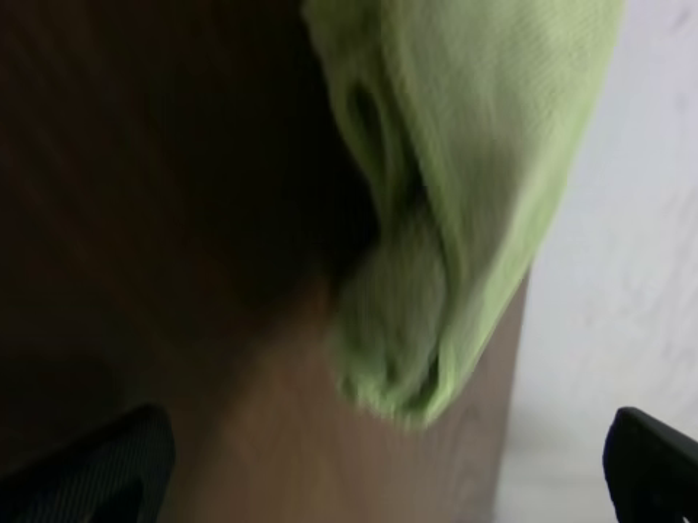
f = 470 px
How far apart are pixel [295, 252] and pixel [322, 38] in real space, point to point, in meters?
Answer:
0.054 m
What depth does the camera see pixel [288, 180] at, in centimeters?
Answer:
11.5 cm.
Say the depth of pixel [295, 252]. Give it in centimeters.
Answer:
I'd say 12.6 cm.
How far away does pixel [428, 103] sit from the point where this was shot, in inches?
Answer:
About 3.3 in.
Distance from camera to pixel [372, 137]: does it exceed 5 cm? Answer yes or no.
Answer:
Yes.
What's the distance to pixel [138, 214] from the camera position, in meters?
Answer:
Maybe 0.088 m.
